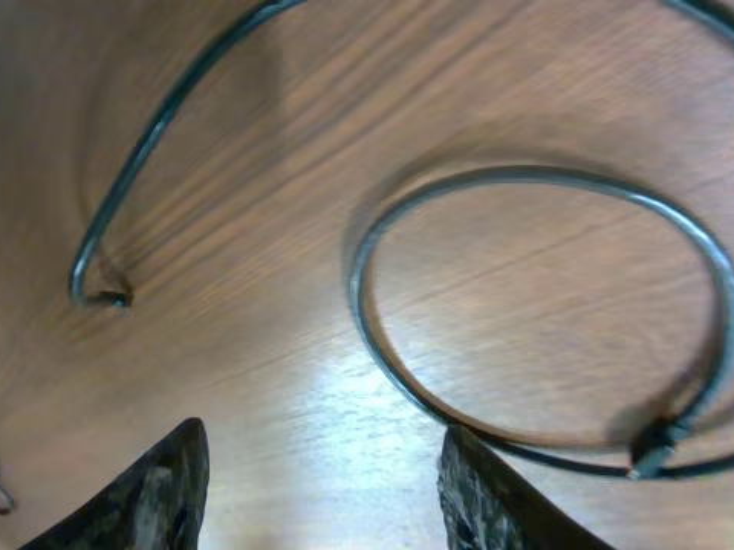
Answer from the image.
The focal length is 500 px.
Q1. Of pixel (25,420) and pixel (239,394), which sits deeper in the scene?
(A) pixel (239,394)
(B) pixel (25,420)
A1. B

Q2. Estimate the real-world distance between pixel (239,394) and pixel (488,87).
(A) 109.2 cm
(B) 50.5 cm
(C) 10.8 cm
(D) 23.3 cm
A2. D

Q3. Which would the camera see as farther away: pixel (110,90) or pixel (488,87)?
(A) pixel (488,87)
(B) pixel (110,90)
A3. B

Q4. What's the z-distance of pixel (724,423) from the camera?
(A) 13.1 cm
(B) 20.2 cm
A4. B

